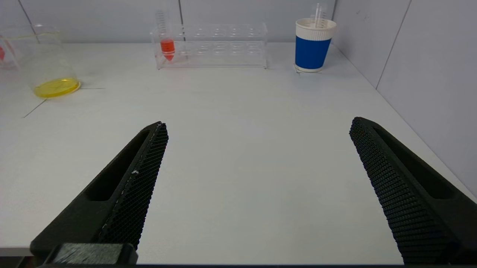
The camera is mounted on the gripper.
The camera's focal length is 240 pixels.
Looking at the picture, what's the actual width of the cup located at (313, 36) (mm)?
63
